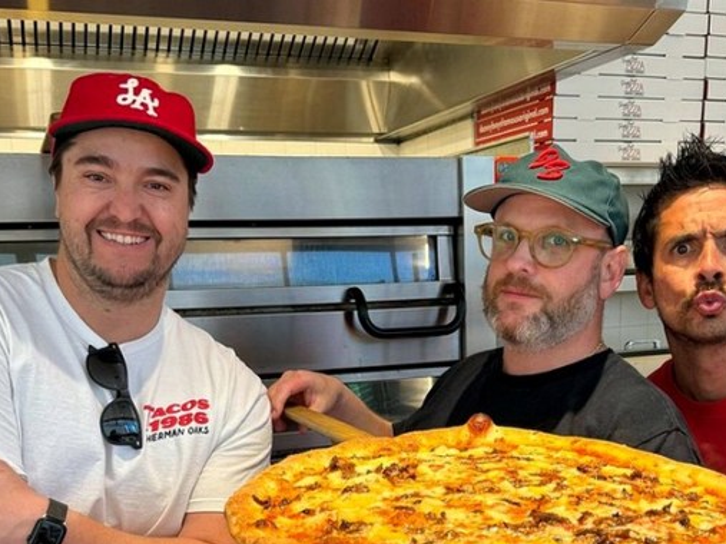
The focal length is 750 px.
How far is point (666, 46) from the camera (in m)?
2.656
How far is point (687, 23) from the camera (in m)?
2.654
